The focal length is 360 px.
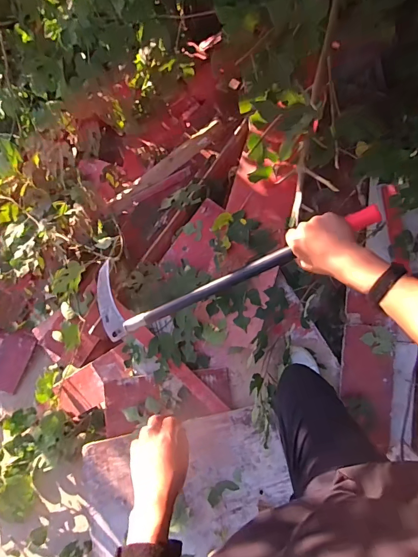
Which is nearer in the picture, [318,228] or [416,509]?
[416,509]

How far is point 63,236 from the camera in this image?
1.513 meters

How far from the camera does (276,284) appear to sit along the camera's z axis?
1.348 metres

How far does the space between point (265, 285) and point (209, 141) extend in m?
0.684

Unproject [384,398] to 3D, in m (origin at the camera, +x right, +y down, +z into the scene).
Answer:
(0.615, 0.421, 1.265)

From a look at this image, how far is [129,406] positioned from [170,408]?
15.6 cm

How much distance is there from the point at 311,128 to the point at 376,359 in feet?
2.865

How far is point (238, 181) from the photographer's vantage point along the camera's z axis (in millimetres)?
1457

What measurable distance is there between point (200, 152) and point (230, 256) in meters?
0.533

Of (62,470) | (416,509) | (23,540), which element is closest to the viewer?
(416,509)

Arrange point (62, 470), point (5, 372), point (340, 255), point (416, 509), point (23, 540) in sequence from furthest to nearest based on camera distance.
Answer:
point (5, 372), point (62, 470), point (23, 540), point (340, 255), point (416, 509)

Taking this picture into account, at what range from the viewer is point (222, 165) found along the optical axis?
154.2cm

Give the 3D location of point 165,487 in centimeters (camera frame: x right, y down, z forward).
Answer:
(-6.4, 31.0, 53.5)

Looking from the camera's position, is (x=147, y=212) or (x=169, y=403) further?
(x=147, y=212)

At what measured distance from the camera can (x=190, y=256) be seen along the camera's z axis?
1.484 metres

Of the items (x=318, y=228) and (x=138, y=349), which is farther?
(x=138, y=349)

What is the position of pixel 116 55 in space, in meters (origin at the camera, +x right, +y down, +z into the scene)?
(-0.406, -0.976, 1.591)

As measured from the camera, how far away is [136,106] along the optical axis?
1709 mm

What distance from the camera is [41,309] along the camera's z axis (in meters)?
1.664

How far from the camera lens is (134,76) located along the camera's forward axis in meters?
1.627

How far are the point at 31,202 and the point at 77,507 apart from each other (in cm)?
125.1

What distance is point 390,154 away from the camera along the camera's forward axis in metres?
1.348

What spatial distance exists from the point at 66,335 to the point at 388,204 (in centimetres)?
134.0
